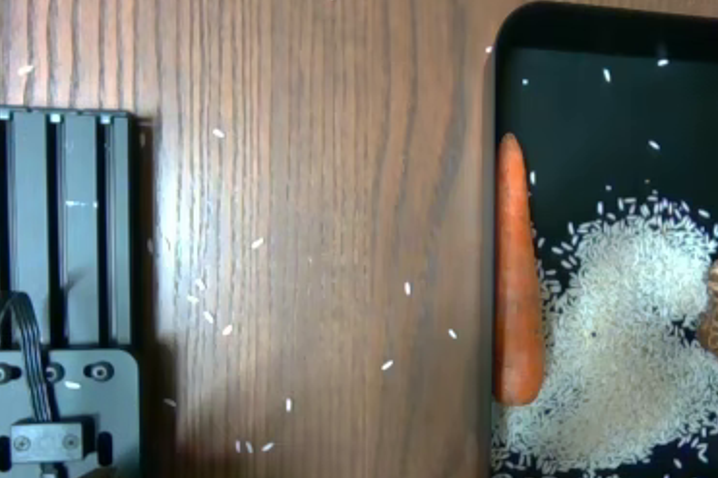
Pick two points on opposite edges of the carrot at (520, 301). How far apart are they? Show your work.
True size: about 12.6 cm
Edges: (519, 403), (522, 151)
Size in pixels = sqrt((522 - 519)^2 + (403 - 151)^2) = 252 px
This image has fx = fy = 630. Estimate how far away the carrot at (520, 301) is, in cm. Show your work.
Distance = focal length * true size / size in pixels = 630 * 12.6 / 252 = 31.5 cm
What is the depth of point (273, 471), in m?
0.318
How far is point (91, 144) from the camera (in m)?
0.271
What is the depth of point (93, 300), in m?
0.275
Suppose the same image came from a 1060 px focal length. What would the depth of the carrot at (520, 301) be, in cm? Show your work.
Distance = focal length * true size / size in pixels = 1060 * 12.6 / 252 = 53.0 cm
